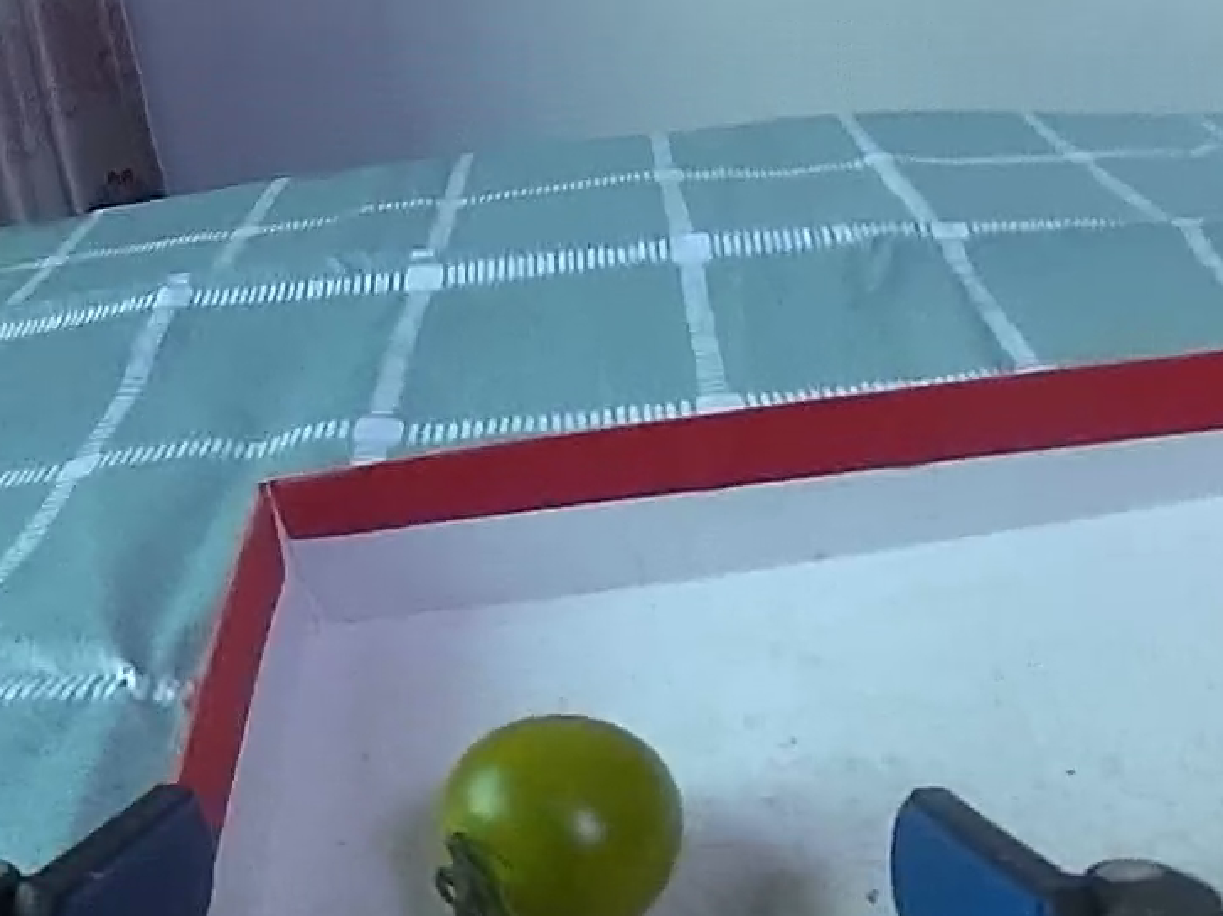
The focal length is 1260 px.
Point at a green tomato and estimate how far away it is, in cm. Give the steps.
Position in the image: (555, 820)
Endpoints: (439, 831), (679, 837)
Size in the image = sqrt((679 - 439)^2 + (837 - 831)^2) = 240 px
Actual size: about 3.5 cm
Distance from the camera = focal length * actual size / size in the image = 1260 * 3.5 / 240 = 18.4 cm
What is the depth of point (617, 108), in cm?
112.9
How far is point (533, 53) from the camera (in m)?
1.121
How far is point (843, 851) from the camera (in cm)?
19.3
